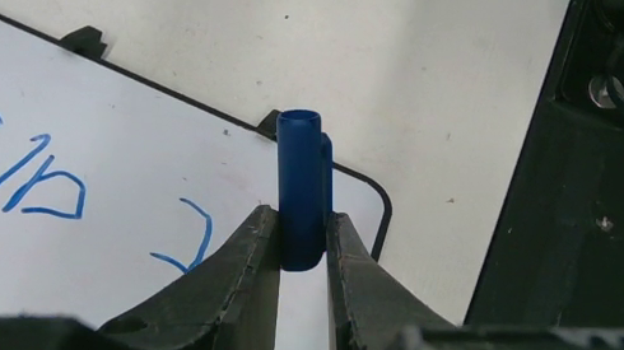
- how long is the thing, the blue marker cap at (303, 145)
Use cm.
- Roughly 4.1 centimeters.
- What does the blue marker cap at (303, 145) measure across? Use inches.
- Roughly 0.5 inches.
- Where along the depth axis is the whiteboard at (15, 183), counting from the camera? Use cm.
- Roughly 30.0 centimeters.
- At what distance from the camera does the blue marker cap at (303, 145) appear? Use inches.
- Roughly 5.3 inches.
